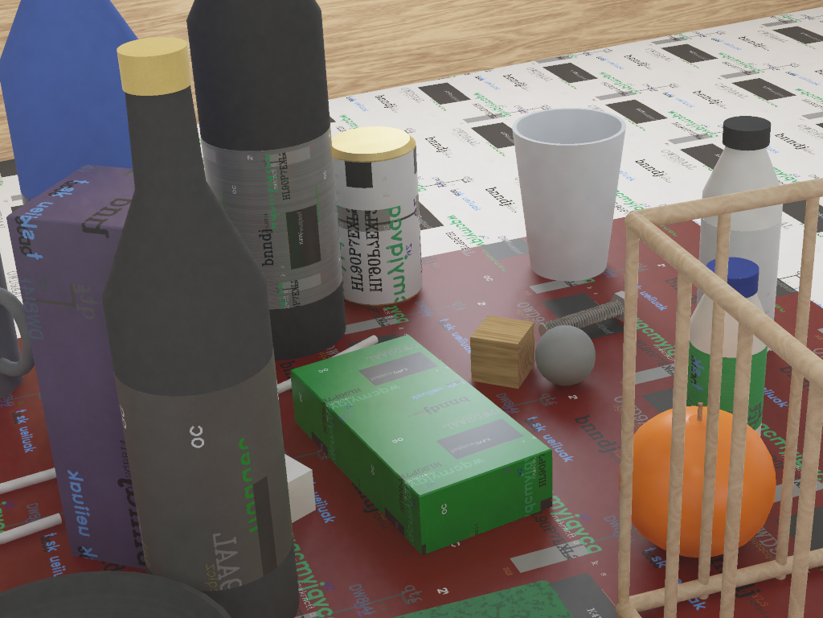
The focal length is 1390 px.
Along the camera's viewing axis, the can at (378, 216) is 998 mm out.
Edge to edge, the box at (422, 442) spans 94 mm.
The estimated width of the ball at (565, 355) is 39 mm.
